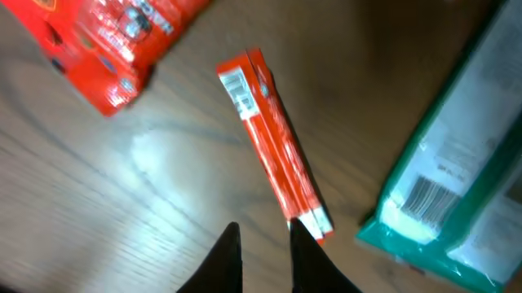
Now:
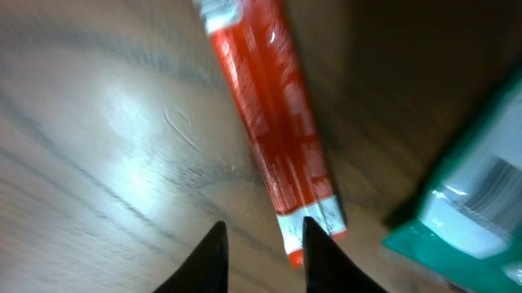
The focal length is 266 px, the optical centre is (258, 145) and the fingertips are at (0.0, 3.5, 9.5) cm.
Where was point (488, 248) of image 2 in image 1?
[427, 236]
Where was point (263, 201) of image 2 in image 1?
[277, 213]
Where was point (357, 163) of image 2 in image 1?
[333, 184]
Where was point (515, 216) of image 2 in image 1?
[437, 213]
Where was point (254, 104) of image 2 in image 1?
[268, 154]
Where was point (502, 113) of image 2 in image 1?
[415, 149]
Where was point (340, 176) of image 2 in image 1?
[324, 193]
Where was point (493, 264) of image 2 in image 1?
[435, 248]
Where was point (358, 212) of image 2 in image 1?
[339, 217]
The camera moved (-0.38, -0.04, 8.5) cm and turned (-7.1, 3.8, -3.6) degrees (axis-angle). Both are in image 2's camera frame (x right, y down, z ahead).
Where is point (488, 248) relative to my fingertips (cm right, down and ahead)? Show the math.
Same point in image 1: (427, 236)
Lens distortion: small
Corrected for the turn = (427, 236) rotated by (7.1, -3.8, 3.6) degrees = (393, 207)
Shift in x = 393 - 488 = -95 px
Pixels from centre = 393 - 258 = 135 px
Depth = (focal length * move right - pixels from centre * move ahead) / shift = (266 * (-0.38) - 135 * 8.5) / (-95) = (-101.08 - 1147.5) / (-95) = -1248.58 / (-95) = 13.1 cm
Right of the camera ~ 11.5 cm
Down from the camera ~ 5.2 cm
From the fingertips = (right, down, depth) - fingertips = (11.5, 5.2, 13.1) - (0.0, 3.5, 9.5) = (11.5, 1.7, 3.6) cm
If I closed now, would that point be between the fingertips? no
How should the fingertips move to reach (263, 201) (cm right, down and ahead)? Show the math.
Same point in image 1: (277, 213)
Lens distortion: small
Corrected for the turn = (277, 213) rotated by (7.1, -3.8, 3.6) degrees = (256, 179)
Shift in y = 179 - 201 = -22 px
Pixels from centre = 179 - 145 = 34 px
Depth = (focal length * move down - pixels from centre * move ahead) / shift = (266 * (-0.04) - 34 * 8.5) / (-22) = (-10.64 - 289) / (-22) = -299.64 / (-22) = 13.6 cm
Right of the camera = (x - centre x) * depth / focal length = (263 - 258) * 13.6 / 266 = 0.3 cm
Down from the camera = (y - centre y) * depth / focal length = (201 - 145) * 13.6 / 266 = 2.9 cm
From the fingertips = (right, down, depth) - fingertips = (0.3, 2.9, 13.6) - (0.0, 3.5, 9.5) = (0.3, -0.6, 4.1) cm
If I closed now, would that point be between the fingertips? no
